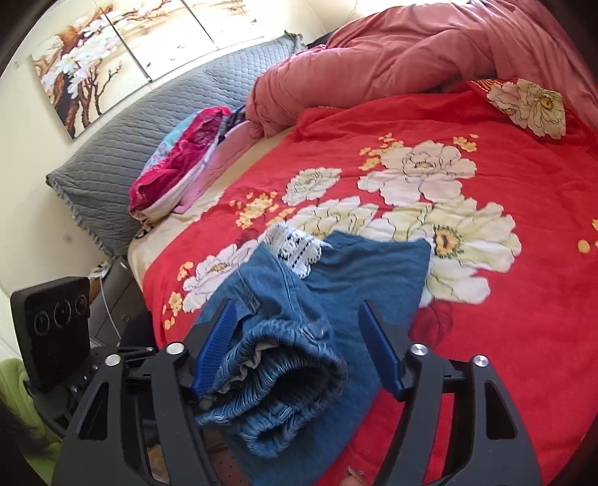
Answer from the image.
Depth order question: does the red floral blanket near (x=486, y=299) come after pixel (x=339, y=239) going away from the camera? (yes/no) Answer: no
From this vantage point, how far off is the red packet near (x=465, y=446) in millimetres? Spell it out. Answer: no red packet in this image
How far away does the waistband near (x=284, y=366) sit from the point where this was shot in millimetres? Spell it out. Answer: one hundred seventeen millimetres
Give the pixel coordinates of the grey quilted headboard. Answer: (x=123, y=150)
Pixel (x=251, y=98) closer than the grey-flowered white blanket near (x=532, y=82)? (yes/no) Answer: not found
